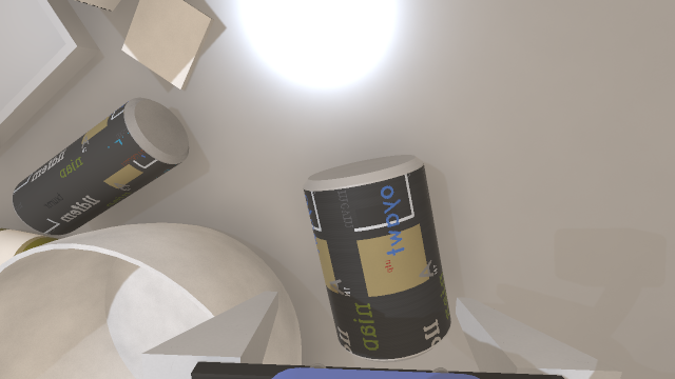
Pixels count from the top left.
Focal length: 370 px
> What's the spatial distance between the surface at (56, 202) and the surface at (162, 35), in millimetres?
144 mm.
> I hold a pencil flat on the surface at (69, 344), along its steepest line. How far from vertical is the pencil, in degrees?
14°.
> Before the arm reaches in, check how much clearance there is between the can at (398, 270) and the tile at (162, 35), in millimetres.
126 mm.
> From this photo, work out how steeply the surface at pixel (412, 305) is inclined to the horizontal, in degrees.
31°.
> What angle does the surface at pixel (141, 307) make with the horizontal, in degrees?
0°.
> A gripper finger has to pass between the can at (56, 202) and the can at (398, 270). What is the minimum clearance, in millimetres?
99 mm.
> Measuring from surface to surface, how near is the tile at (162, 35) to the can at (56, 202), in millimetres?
17 mm.
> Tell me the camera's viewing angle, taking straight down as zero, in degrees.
18°.
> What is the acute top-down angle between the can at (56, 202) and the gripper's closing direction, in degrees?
31°.
